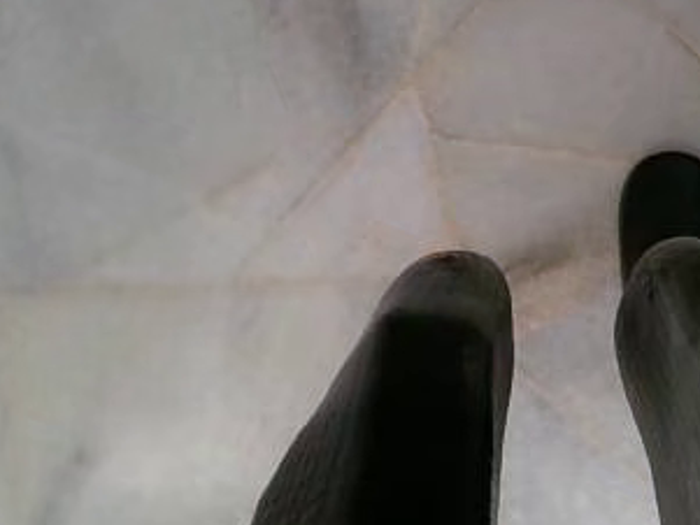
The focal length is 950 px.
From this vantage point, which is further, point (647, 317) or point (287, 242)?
point (287, 242)

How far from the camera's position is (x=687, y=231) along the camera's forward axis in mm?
588

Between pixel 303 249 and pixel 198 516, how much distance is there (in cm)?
22.2

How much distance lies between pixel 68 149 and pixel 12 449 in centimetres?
23.9

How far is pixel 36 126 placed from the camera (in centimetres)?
74.6

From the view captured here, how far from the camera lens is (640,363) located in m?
0.093

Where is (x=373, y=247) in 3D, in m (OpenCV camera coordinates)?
(0.018, -0.011, 0.680)

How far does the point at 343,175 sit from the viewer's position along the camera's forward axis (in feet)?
2.233

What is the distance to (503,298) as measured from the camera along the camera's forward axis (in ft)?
0.304

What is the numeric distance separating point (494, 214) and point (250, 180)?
0.181 m

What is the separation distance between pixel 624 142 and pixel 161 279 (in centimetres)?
35.4

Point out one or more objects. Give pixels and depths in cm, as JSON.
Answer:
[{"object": "marble floor", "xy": [98, 82], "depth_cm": 72.7}]

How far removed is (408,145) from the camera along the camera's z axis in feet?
2.179

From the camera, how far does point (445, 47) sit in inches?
25.50

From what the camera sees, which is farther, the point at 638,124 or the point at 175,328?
the point at 175,328

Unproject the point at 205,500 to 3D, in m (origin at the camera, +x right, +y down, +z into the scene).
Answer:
(-0.106, 0.179, 0.742)

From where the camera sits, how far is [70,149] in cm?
74.0

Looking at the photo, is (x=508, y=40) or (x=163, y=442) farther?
(x=163, y=442)
